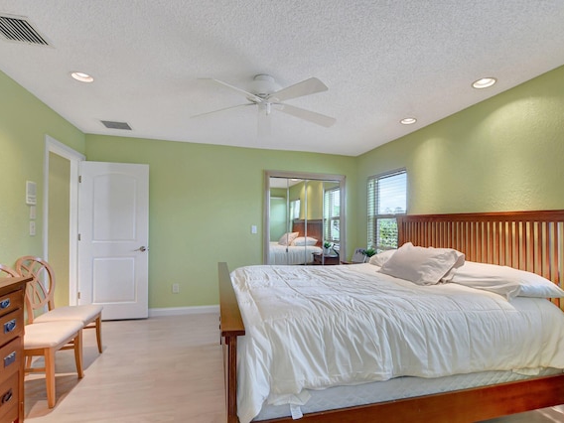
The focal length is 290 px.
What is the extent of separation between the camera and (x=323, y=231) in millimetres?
4918

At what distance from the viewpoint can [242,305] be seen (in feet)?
5.83

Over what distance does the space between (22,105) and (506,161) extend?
4204 mm

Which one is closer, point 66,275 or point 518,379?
point 518,379

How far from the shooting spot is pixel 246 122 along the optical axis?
346 centimetres

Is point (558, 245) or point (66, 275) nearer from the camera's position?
point (558, 245)

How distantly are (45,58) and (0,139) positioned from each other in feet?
2.43

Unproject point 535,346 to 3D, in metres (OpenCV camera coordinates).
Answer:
(1.55, 0.82, 1.74)

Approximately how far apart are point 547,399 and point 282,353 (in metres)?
1.73

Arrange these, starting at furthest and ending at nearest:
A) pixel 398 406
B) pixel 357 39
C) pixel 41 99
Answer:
pixel 41 99 → pixel 357 39 → pixel 398 406

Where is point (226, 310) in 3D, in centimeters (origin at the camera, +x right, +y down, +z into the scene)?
(-31, 55, 166)

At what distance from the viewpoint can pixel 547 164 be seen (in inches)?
84.3

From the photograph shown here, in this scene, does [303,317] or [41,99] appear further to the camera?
[41,99]

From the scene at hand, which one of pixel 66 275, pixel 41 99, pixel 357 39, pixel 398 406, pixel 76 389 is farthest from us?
pixel 66 275

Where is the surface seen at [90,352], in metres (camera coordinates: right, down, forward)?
(-1.92, 1.42, 3.05)

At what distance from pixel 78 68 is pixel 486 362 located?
11.2 ft

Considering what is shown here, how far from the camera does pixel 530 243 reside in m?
2.15

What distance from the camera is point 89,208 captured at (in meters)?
3.96

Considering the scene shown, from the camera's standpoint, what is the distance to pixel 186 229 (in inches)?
172

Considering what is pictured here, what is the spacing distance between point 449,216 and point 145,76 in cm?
306

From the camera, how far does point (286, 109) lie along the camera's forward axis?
2.43 meters

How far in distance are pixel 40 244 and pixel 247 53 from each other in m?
2.68

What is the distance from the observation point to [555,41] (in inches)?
70.1
